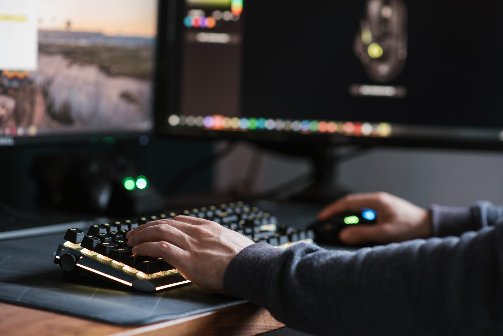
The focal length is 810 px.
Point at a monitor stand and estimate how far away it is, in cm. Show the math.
Position in the image: (319, 169)
Edges: (258, 143), (350, 190)
Apparent size = √((350 - 258)² + (190 - 143)²) = 103 px
Real size ≈ 23.4 cm
Depth = focal length · real size / apparent size = 810 · 23.4 / 103 = 184.0 cm
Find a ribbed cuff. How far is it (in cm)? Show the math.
Position in the image: (251, 273)
Edges: (237, 296), (267, 244)
Apparent size = √((267 - 237)² + (296 - 244)²) = 60 px
Real size ≈ 8.0 cm
Depth = focal length · real size / apparent size = 810 · 8.0 / 60 = 108.0 cm
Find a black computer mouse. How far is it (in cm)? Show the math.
Position in the image: (341, 222)
Edges: (315, 234), (376, 213)
Apparent size = √((376 - 315)² + (234 - 213)²) = 65 px
Real size ≈ 11.6 cm
Depth = focal length · real size / apparent size = 810 · 11.6 / 65 = 144.6 cm
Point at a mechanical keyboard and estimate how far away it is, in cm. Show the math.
Position in the image: (153, 270)
Edges: (54, 262), (312, 230)
Apparent size = √((312 - 54)² + (262 - 230)²) = 260 px
Real size ≈ 36.1 cm
Depth = focal length · real size / apparent size = 810 · 36.1 / 260 = 112.5 cm
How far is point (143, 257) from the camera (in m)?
1.095
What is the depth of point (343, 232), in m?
1.430
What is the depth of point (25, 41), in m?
1.409
